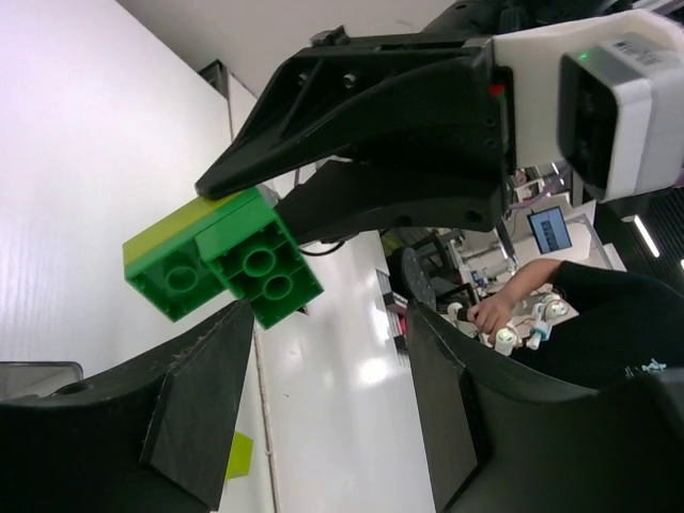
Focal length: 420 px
pixel <108, 442> or pixel <507, 231> nearer camera - Pixel <108, 442>
pixel <114, 336> compared to pixel <18, 446>, nearer - Pixel <18, 446>
pixel <613, 117> depth from viewpoint - 12 centimeters
pixel <613, 117> ↔ pixel <114, 336> distance - 36 centimeters
